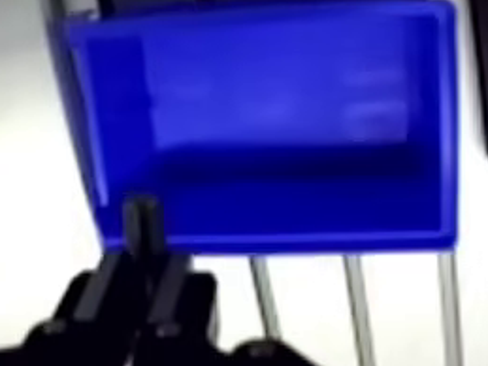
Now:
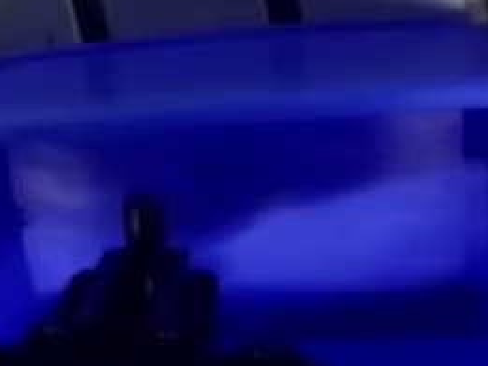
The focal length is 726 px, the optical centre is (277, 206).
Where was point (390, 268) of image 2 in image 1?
[367, 133]
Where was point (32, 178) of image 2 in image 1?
[163, 78]
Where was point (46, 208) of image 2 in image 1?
[170, 97]
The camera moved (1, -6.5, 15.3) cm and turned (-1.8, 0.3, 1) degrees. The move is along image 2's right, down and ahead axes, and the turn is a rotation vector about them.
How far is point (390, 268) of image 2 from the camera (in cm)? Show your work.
In image 1: (367, 133)
Lens distortion: small
With the camera's turn undone = (367, 133) rotated by (1.8, -0.3, -1) degrees = (362, 108)
Shift in y = 108 − 268 = -160 px
Pixels from centre = 108 − 206 = -98 px
Depth = (focal length × move down − pixels from centre × move ahead) / shift = (726 × (-6.5) − (-98) × 15.3) / (-160) = (-4719 − (-1499.4)) / (-160) = -3219.6 / (-160) = 20.1 cm
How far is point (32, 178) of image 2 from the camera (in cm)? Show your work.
In image 1: (163, 78)
Lens distortion: too large to triangulate
Estimated depth ≈ 19.7 cm
